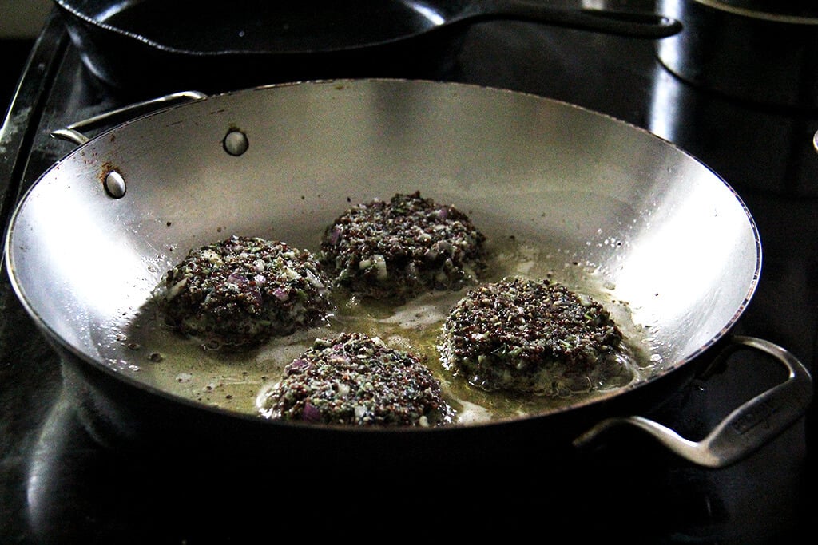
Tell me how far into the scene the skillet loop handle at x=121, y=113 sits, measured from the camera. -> Approx. 664 mm.
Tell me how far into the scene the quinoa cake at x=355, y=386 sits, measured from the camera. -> Approx. 563 mm.
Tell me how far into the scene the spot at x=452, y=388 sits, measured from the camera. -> Approx. 598 mm.
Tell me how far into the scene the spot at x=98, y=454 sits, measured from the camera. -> Approx. 557 mm.
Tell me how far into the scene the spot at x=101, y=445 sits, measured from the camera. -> Approx. 561 mm.
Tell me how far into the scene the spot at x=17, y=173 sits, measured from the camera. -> Approx. 710 mm.
